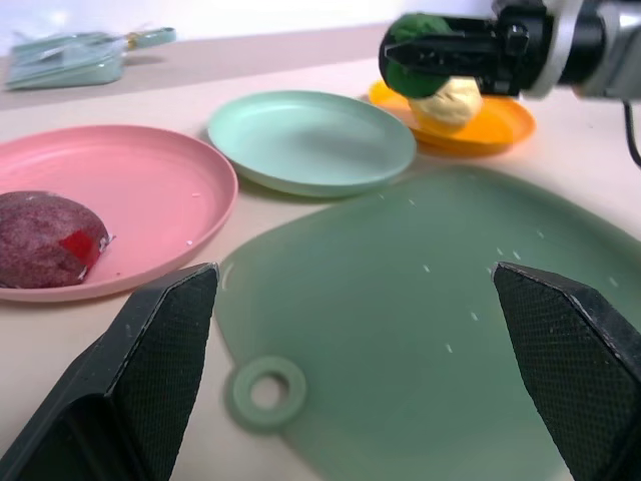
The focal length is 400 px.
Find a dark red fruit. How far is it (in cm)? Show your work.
Location: (54, 239)
Edge pixels: (54, 194), (54, 287)
Size in the image = 287 - 194 = 93 px
Real size ≈ 5.0 cm
Depth = focal length * real size / size in the image = 400 * 5.0 / 93 = 21.5 cm
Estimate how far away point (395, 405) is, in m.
0.190
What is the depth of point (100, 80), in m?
0.463
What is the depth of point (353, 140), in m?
0.400
